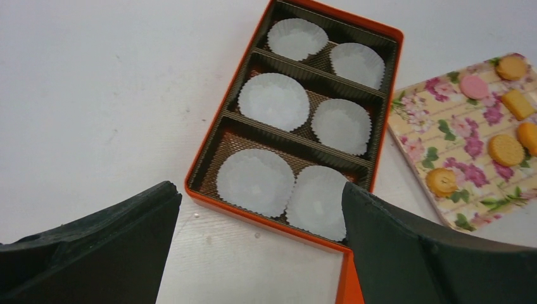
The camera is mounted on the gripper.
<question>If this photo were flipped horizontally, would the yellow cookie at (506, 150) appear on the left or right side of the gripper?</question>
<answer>Left</answer>
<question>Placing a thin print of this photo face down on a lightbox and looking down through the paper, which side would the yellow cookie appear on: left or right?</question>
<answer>Left</answer>
